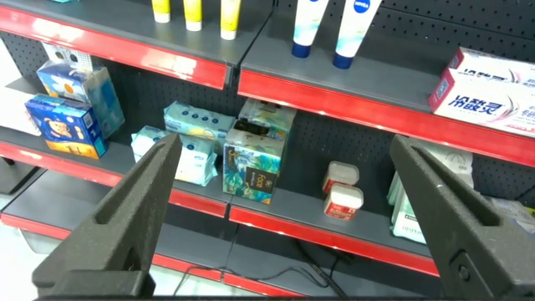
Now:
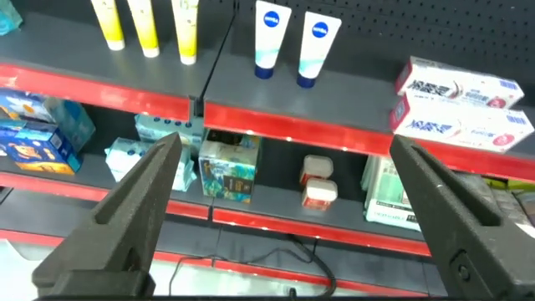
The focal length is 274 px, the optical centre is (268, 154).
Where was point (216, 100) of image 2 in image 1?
[253, 67]
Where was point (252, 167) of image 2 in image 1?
[278, 159]
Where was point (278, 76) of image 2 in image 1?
[315, 57]
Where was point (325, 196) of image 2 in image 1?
[350, 202]
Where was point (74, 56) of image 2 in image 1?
[123, 22]
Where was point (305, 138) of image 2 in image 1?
[338, 113]
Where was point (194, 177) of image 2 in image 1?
[214, 173]
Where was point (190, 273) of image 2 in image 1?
[197, 286]
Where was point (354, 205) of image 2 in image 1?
[380, 218]
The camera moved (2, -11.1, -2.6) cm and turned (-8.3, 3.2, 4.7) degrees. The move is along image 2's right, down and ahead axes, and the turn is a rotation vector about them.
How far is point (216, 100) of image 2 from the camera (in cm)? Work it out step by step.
Same point in image 1: (253, 67)
Lens distortion: small
With the camera's turn undone = (253, 67) rotated by (8.3, -3.2, -4.7) degrees = (227, 23)
Disparity in y = 23 - 100 = -77 px
Pixels from centre = 23 - 154 = -131 px
Depth = (focal length × move down - pixels from centre × move ahead) / disparity = (274 × (-11.1) - (-131) × (-2.6)) / (-77) = (-3041.4 - 340.6) / (-77) = -3382 / (-77) = 43.9 cm
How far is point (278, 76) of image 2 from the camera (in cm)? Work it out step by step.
Same point in image 1: (315, 57)
Lens distortion: small
With the camera's turn undone = (315, 57) rotated by (8.3, -3.2, -4.7) degrees = (292, 7)
Disparity in y = 7 - 76 = -69 px
Pixels from centre = 7 - 154 = -147 px
Depth = (focal length × move down - pixels from centre × move ahead) / disparity = (274 × (-11.1) - (-147) × (-2.6)) / (-69) = (-3041.4 - 382.2) / (-69) = -3423.6 / (-69) = 49.6 cm
